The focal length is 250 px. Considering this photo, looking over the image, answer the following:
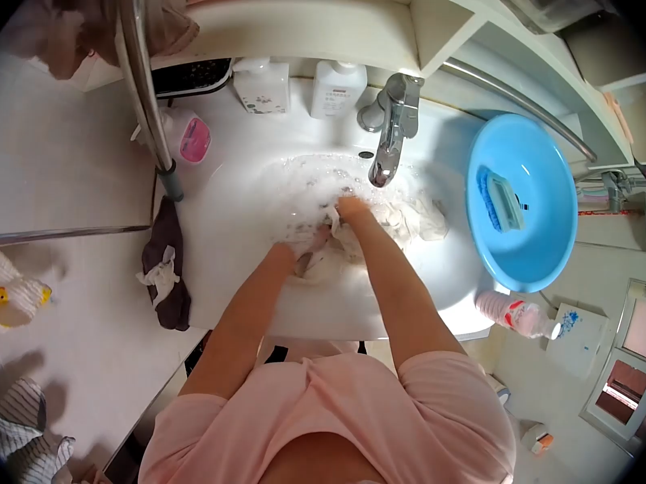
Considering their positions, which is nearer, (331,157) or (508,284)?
(508,284)

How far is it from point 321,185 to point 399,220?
191mm

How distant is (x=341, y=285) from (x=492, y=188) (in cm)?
38.8

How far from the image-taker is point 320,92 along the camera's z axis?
30.6cm

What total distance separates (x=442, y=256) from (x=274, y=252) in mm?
392

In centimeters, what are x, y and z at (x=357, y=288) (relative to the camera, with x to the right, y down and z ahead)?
(7.1, 9.6, 50.3)

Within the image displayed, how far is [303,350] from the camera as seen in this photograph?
56.3 centimetres

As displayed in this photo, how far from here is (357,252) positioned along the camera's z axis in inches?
20.38

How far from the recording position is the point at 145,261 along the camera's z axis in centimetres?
38.3

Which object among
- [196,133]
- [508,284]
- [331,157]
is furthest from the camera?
[331,157]

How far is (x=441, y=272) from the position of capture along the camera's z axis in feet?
1.812

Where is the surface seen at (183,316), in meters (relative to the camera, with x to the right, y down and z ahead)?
(-0.265, 0.143, 0.404)

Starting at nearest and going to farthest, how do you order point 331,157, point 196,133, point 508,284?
1. point 196,133
2. point 508,284
3. point 331,157

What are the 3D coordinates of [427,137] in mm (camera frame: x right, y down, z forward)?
(217, -216, 447)

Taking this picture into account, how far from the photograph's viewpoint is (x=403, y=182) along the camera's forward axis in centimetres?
49.5

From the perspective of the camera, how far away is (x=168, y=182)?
1.027ft

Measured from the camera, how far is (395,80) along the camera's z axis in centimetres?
25.4

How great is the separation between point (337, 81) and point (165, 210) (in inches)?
14.19

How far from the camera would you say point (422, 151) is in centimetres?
46.6

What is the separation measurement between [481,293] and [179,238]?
64.5 cm

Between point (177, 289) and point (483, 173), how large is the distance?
0.661 m
